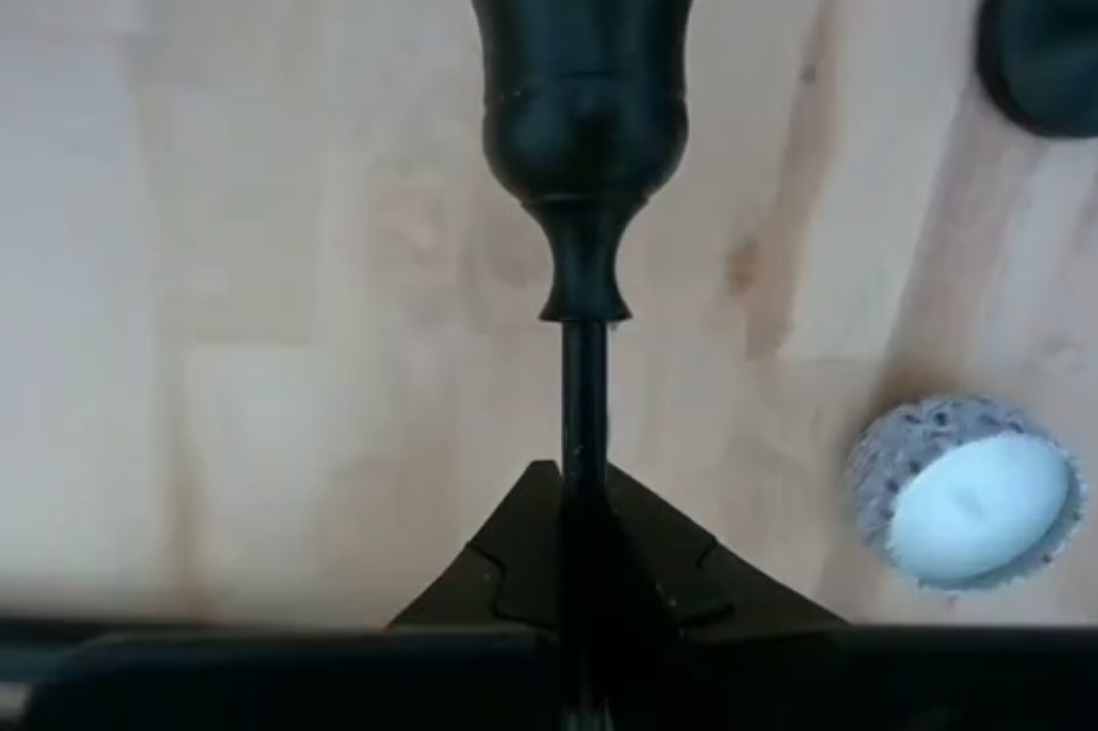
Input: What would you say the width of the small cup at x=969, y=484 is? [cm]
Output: Roughly 7.3 cm.
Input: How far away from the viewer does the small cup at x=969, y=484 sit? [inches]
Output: Roughly 8.0 in.
